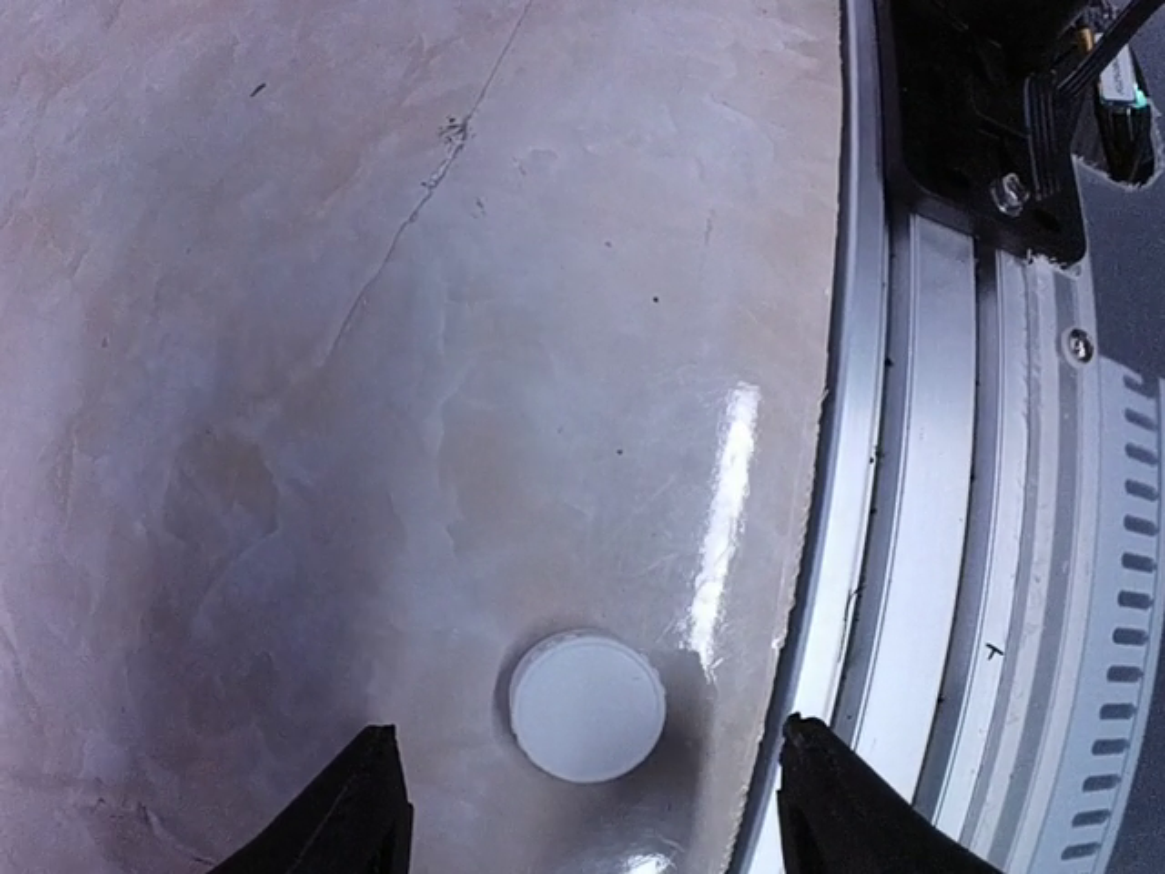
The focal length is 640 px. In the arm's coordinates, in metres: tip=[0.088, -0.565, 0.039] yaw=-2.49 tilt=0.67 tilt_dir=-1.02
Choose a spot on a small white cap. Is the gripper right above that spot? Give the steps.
Small white cap: at (588, 709)
Spot straight below the gripper: (581, 721)
Offset right in the image ~ 0.002 m
Offset up in the image ~ 0.002 m
Image right, in the arm's axes = (cos(yaw), sin(yaw)) = (cos(-2.49), sin(-2.49)) = (-0.795, -0.606)
Image up, in the arm's axes = (-sin(yaw), cos(yaw)) = (0.606, -0.795)
Move = offset right * image right + offset up * image up = 0.002 * (-0.795, -0.606) + 0.002 * (0.606, -0.795) = (0.000, -0.003) m
Target = tip + move = (0.088, -0.565) + (0.000, -0.003) = (0.088, -0.568) m
Distance to move = sqrt(0.000**2 + (-0.003)**2) = 0.003 m
Lined up (within 0.02 m)? 0.003 < 0.02, so yes
